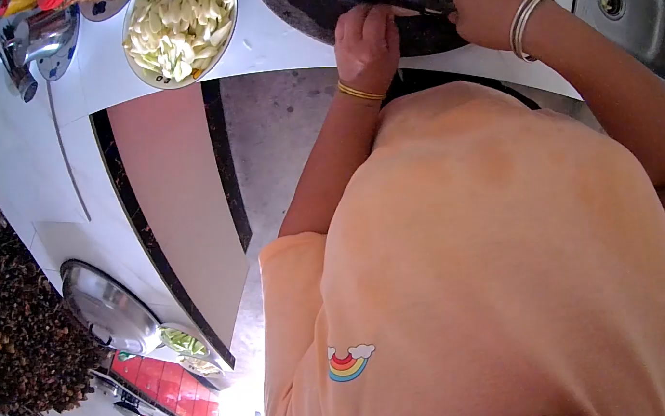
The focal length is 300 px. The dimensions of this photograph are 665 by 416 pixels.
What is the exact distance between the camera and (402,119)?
31.9 centimetres

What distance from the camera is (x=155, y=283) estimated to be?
0.721 m

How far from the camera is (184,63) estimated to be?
0.342 meters

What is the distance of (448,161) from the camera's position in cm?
18.2

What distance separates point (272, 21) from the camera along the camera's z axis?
0.357 m

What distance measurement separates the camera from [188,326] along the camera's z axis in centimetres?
83.1

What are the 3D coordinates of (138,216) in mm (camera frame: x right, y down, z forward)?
(-493, 11, 627)

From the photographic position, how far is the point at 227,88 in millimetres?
1157

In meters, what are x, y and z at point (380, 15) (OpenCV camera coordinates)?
(0.041, -0.214, 0.274)

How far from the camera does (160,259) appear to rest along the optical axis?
28.90 inches

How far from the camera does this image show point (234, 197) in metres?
1.459

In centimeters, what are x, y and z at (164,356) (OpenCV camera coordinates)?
(-72.0, 56.9, 95.5)
